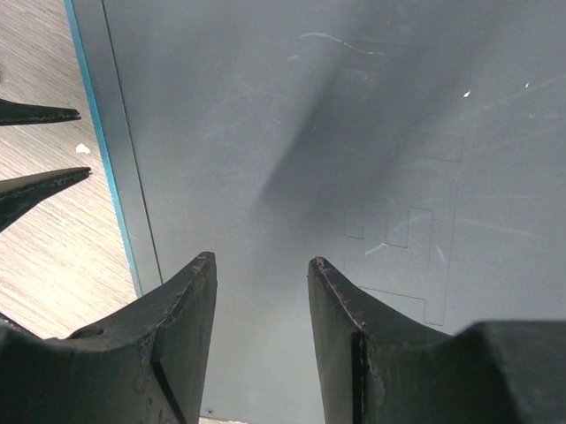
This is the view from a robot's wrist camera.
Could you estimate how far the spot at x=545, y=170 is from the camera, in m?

0.153

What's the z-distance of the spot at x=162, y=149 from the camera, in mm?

185

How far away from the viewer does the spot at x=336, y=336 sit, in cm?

8.5

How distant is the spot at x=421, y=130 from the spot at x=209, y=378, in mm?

189

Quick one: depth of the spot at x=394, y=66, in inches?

5.9

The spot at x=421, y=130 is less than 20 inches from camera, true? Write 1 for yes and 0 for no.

1

